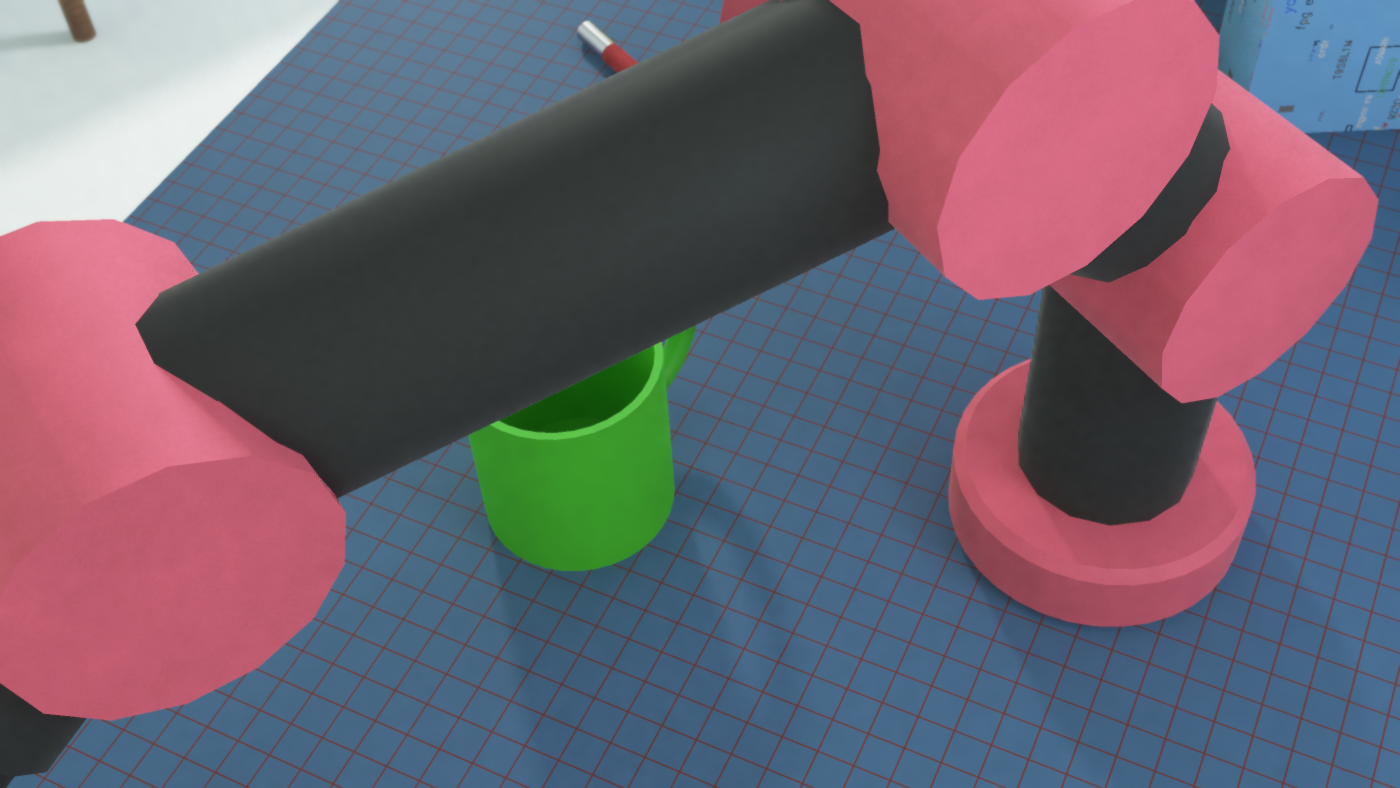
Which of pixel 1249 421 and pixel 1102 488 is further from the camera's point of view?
pixel 1249 421

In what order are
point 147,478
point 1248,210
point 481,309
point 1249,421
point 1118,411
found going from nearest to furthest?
point 147,478
point 481,309
point 1248,210
point 1118,411
point 1249,421

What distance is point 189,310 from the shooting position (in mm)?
383

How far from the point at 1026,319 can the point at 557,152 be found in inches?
14.34

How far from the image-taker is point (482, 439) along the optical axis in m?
0.585

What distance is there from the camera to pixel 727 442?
66.5 cm

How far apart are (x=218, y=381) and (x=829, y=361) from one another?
356mm

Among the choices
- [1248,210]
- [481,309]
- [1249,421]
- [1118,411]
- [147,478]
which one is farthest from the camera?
[1249,421]

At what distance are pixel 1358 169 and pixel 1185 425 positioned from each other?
10.54 inches

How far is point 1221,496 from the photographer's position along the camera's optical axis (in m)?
0.595

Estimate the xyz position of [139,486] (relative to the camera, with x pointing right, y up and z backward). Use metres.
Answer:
(-0.119, -0.020, -0.351)

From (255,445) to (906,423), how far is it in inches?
13.79

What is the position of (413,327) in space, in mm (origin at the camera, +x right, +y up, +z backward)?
(-65, 15, -375)

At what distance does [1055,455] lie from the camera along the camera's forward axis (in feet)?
1.893

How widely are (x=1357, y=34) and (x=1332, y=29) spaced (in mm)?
12

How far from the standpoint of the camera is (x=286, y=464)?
1.220 ft

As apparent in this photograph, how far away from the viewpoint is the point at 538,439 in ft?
1.859

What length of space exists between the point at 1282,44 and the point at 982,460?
26.3cm

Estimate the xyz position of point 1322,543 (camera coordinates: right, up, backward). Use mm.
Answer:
(234, -56, -623)

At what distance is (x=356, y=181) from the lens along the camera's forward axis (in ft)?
2.539

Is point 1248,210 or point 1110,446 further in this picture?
point 1110,446

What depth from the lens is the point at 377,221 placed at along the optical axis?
38.3 centimetres
